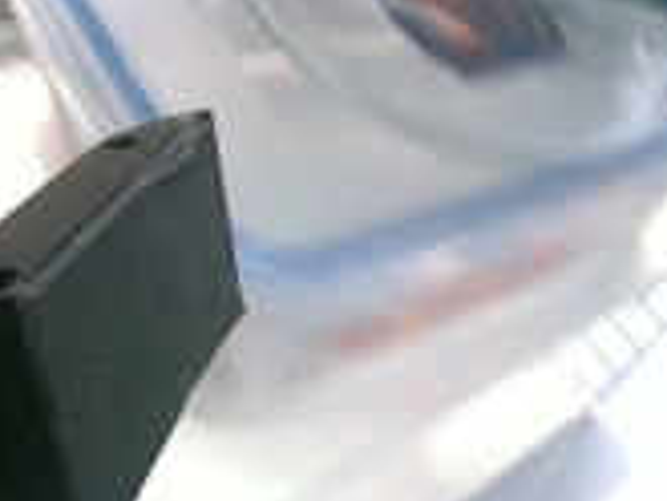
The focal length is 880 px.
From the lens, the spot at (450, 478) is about 440 mm away.
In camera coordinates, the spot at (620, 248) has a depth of 295 mm.
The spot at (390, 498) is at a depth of 426 mm.
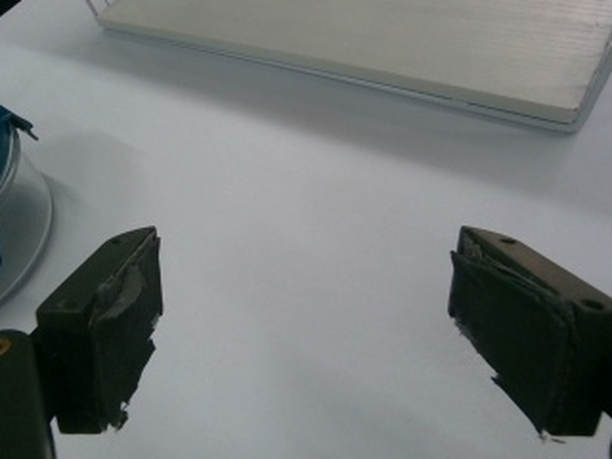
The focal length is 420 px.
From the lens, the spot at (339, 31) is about 285 mm away.
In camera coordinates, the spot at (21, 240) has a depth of 241 mm.
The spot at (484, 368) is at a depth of 175 mm.
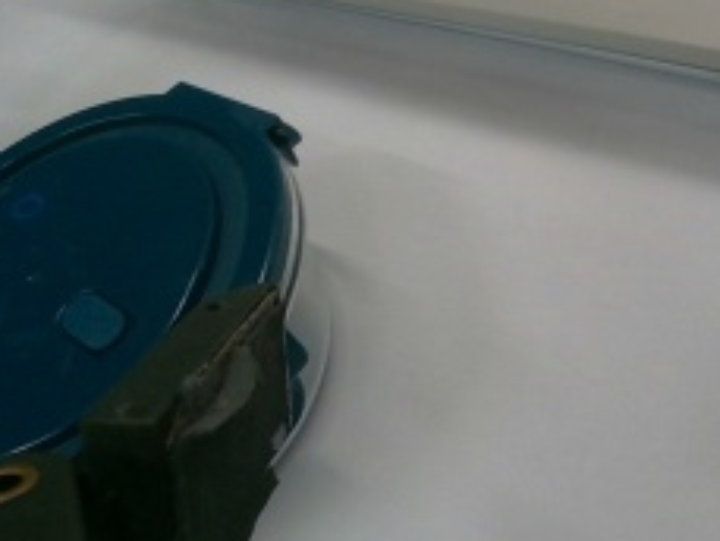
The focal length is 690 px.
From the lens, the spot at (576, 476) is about 182 mm away.
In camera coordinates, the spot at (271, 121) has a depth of 208 mm.
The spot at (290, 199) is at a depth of 187 mm.
